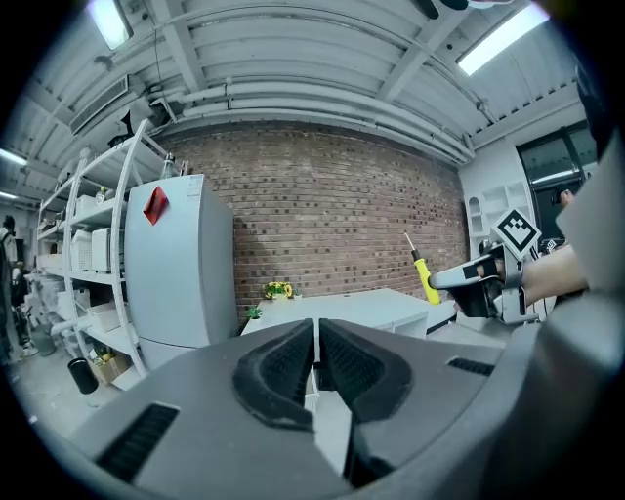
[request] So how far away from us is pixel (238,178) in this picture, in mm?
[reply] 1130
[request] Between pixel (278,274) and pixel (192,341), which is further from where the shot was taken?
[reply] pixel (278,274)
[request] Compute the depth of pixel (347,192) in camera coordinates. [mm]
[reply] 1310
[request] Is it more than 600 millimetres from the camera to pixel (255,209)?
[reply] Yes
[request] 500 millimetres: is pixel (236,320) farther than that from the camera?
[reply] Yes
